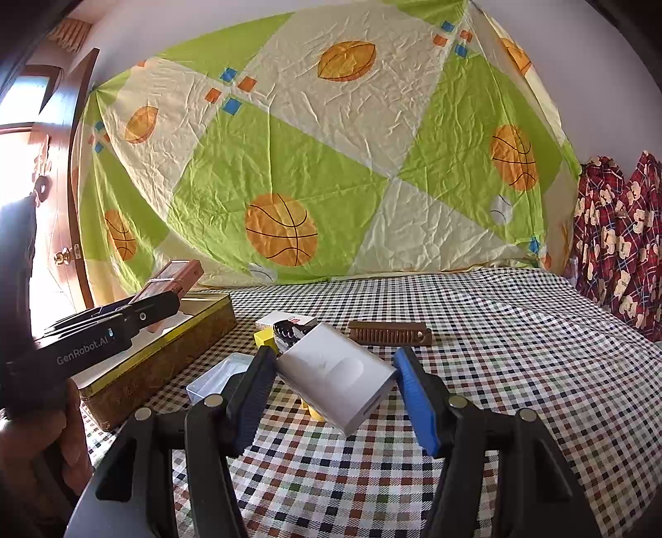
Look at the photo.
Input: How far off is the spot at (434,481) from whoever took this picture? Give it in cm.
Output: 11.2 centimeters
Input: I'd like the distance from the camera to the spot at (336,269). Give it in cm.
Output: 52.8 centimeters
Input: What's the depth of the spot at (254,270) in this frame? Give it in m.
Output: 0.556 meters
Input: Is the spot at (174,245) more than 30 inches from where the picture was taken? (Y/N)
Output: N
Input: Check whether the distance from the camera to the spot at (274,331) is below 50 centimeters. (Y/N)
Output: Y
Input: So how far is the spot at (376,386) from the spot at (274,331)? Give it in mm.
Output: 200 millimeters
